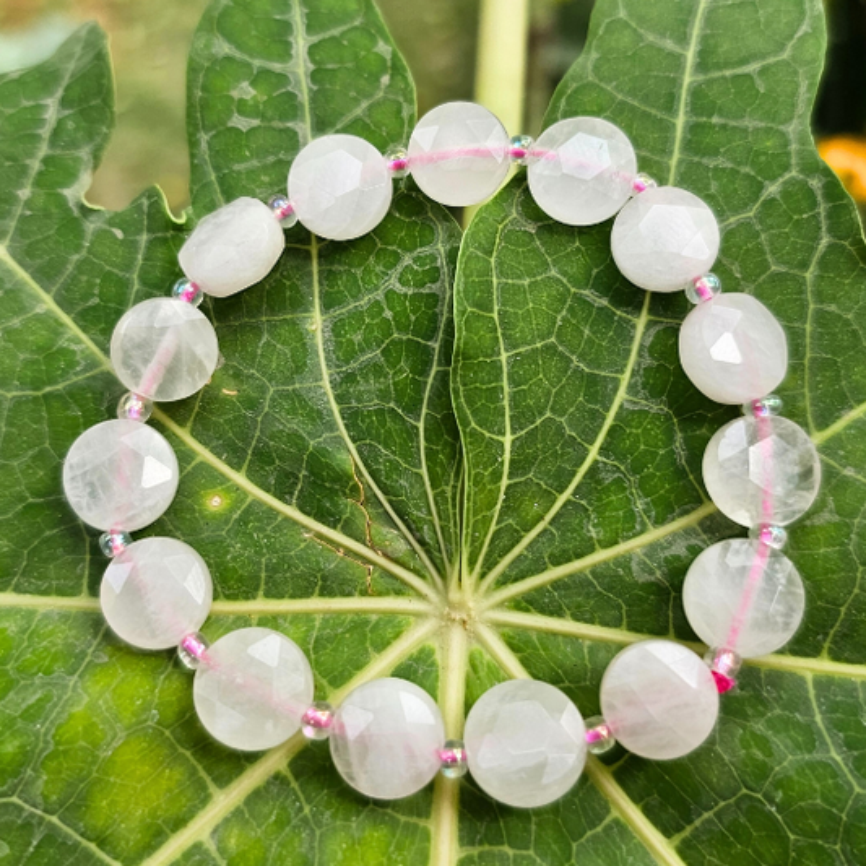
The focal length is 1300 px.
Quick check: width of the bracelet located at (506, 714)?
Answer:
0.072 metres
For a two-finger grasp, how wide is the faceted round bead located at (525, 743)?
Answer:
0.012 metres
Roughly how far is the bracelet located at (506, 714) from the faceted round bead located at (525, 743) in the actual scene?
Answer:
0.003 metres
Estimate depth: the bracelet located at (506, 714).
Answer:
0.123 metres
